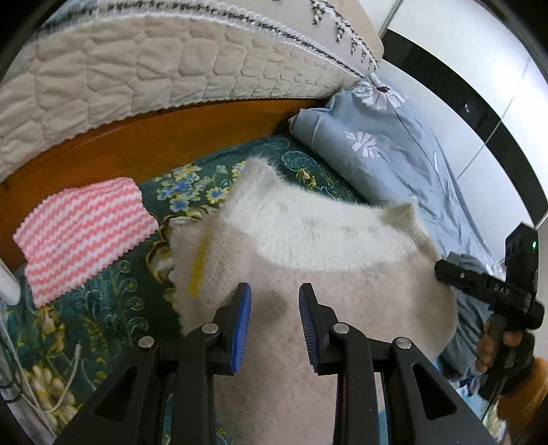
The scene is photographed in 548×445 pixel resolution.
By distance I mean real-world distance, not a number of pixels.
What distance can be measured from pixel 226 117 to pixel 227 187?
0.154 meters

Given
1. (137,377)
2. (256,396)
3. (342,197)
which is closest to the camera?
(137,377)

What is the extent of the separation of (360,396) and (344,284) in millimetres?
135

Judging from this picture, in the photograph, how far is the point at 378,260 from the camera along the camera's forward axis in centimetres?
21.6

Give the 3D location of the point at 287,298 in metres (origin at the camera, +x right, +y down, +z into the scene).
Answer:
(0.011, 0.045, 0.141)

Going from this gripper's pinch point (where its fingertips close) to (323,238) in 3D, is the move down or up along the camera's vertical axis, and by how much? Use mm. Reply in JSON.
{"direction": "up", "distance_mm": 31}

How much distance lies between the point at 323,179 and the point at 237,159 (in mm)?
226

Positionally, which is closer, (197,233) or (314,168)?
(197,233)

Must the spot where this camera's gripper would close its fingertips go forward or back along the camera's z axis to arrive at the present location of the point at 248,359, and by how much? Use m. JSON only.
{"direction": "back", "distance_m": 0.020}

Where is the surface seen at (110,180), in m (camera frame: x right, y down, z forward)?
(-0.259, -0.087, 0.258)

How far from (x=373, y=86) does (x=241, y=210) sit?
71.0cm

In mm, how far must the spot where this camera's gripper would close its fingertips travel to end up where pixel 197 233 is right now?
64

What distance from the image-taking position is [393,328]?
165 mm

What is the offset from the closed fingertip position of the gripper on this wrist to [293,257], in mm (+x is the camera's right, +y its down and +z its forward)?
(17, -16, 34)

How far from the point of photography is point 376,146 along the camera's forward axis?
0.574 m

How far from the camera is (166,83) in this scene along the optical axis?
0.204 metres

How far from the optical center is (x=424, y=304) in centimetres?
20.9

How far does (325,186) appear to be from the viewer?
50.9 cm

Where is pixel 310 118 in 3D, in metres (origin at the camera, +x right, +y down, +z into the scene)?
(0.110, -0.327, 0.525)

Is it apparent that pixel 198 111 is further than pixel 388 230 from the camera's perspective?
Yes

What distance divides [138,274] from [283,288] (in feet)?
0.668

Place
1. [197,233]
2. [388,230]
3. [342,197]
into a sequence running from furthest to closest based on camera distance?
[342,197], [388,230], [197,233]

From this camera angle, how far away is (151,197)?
0.309 meters

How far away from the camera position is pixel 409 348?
0.062 metres

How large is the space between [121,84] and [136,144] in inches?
4.76

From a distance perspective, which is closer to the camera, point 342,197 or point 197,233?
point 197,233

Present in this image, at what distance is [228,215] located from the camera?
142 mm
